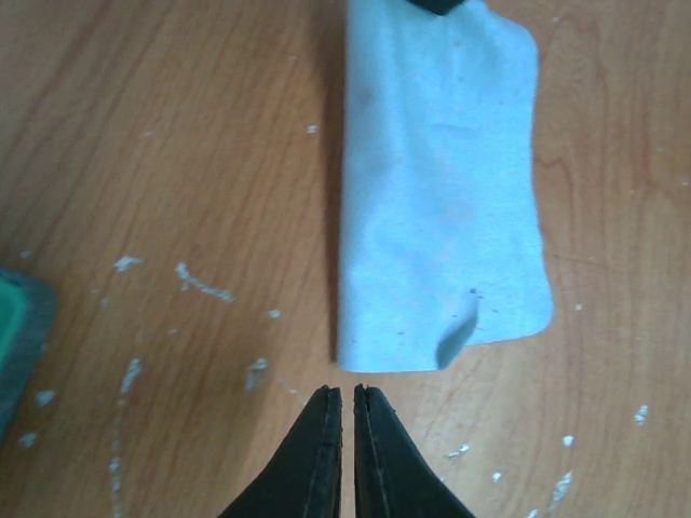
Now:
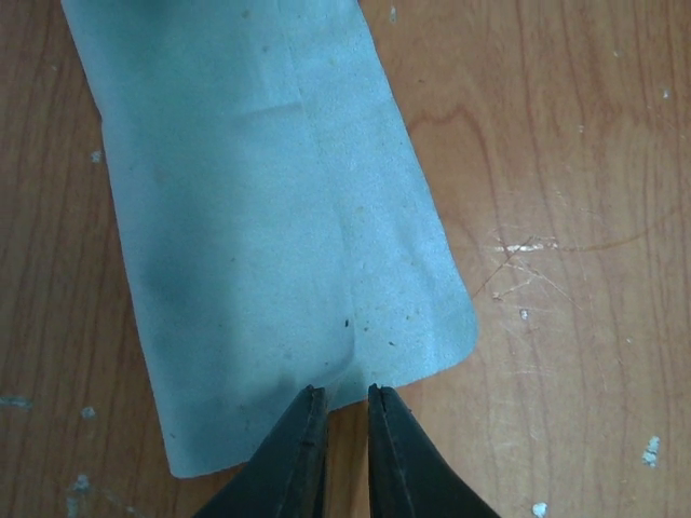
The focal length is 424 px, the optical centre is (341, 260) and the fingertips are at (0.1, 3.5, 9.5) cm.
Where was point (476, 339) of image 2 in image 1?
[548, 319]
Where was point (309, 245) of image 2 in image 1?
[455, 231]
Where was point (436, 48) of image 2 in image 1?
[552, 114]
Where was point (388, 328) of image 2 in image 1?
[495, 300]
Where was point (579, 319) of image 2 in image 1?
[611, 318]
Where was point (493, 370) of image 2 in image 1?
[554, 341]
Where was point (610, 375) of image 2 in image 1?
[624, 359]
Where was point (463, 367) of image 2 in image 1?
[536, 336]
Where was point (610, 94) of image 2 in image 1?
[652, 174]
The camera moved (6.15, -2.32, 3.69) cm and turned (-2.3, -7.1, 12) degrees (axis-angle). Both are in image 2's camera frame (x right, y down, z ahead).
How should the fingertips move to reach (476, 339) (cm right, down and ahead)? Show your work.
In image 1: (548, 319)
Lens distortion: small
Without the rotation = (548, 319) rotated by (2.3, 7.1, -12) degrees = (623, 252)
Disparity in x = 623 - 476 = 147 px
Pixels from centre = 623 - 341 = 282 px
Depth = (focal length * move right - pixels from centre * move ahead) / disparity = (424 * 6.15 - 282 * 3.69) / 147 = (2607.6 - 1040.58) / 147 = 1567.02 / 147 = 10.7 cm
Right of the camera = (x - centre x) * depth / focal length = (476 - 341) * 10.7 / 424 = 3.4 cm
Down from the camera = (y - centre y) * depth / focal length = (339 - 260) * 10.7 / 424 = 2.0 cm
Offset = (right, down, depth) - fingertips = (3.4, 2.0, 10.7) - (0.1, 3.5, 9.5) = (3.3, -1.5, 1.2) cm
Between the fingers? no
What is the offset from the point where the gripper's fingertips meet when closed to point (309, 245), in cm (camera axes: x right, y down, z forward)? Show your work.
In image 1: (455, 231)
Lens distortion: small
Without the rotation = (455, 231) rotated by (2.3, 7.1, -12) degrees = (503, 183)
Disparity in x = 503 - 309 = 194 px
Pixels from centre = 503 - 341 = 162 px
Depth = (focal length * move right - pixels from centre * move ahead) / disparity = (424 * 6.15 - 162 * 3.69) / 194 = (2607.6 - 597.78) / 194 = 2009.82 / 194 = 10.4 cm
Right of the camera = (x - centre x) * depth / focal length = (309 - 341) * 10.4 / 424 = -0.8 cm
Down from the camera = (y - centre y) * depth / focal length = (245 - 260) * 10.4 / 424 = -0.4 cm
Offset = (right, down, depth) - fingertips = (-0.8, -0.4, 10.4) - (0.1, 3.5, 9.5) = (-0.9, -3.9, 0.9) cm
Between the fingers? no
